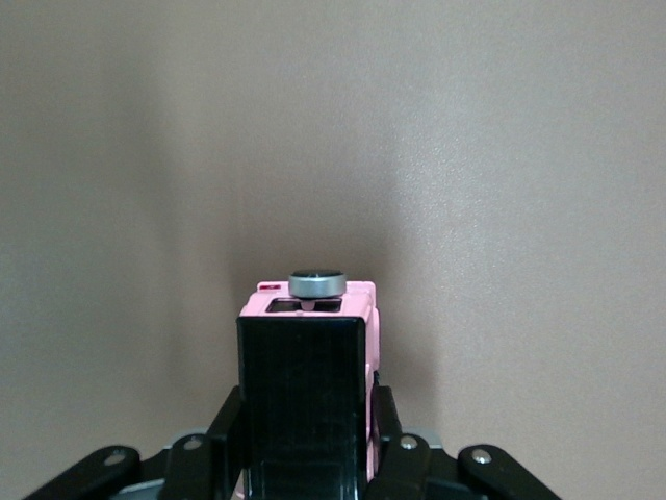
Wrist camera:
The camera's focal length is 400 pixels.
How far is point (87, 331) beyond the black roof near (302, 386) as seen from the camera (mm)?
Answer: 58 mm
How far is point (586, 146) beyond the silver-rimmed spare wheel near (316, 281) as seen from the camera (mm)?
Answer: 28 mm
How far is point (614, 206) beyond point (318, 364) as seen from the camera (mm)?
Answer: 36 mm
